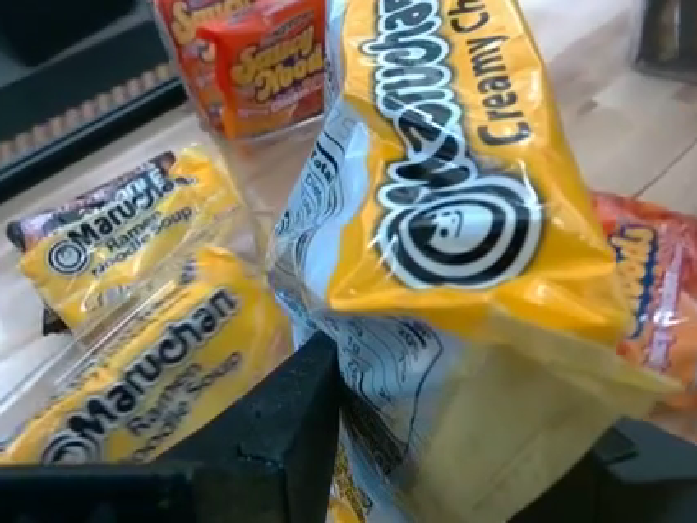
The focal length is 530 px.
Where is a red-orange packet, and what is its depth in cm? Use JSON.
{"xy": [267, 40], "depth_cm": 36.9}
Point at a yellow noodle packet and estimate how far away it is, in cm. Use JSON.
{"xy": [96, 242], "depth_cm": 31.8}
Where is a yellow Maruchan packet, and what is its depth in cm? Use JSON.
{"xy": [443, 262], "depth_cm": 6.4}
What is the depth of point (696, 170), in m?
0.38
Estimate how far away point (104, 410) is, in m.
0.20
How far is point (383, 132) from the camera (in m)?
0.08
